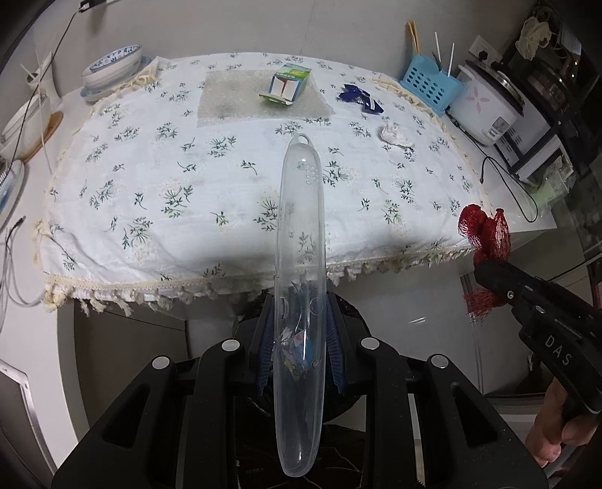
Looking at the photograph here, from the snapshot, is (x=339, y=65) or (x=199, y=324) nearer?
(x=339, y=65)

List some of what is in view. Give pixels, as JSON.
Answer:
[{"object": "long clear plastic toothbrush-style case", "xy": [299, 286]}]

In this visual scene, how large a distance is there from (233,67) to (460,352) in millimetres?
1800

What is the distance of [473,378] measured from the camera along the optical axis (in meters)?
1.075

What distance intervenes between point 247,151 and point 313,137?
0.346ft

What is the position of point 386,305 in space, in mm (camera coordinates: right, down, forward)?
(474, 312, 1157)

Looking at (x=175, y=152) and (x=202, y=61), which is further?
(x=202, y=61)

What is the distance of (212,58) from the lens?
394mm

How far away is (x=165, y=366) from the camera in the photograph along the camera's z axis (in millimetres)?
62

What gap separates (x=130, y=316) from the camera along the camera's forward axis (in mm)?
401

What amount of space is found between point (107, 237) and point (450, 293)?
167.5cm

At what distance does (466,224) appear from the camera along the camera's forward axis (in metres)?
0.132

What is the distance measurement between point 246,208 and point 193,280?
0.323ft

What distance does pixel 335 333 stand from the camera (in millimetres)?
89

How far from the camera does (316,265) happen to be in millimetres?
139

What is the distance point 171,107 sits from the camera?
0.301m

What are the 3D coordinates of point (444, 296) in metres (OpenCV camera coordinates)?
(0.940, 0.317, 1.264)

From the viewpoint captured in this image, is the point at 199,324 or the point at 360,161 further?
the point at 199,324
